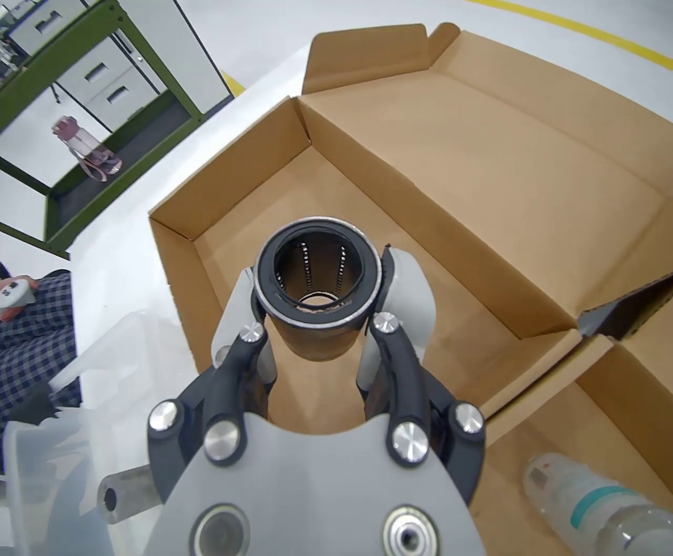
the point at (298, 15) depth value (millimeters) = 1912
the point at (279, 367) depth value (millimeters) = 232
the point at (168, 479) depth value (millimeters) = 58
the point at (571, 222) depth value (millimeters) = 152
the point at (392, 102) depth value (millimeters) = 254
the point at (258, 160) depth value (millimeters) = 298
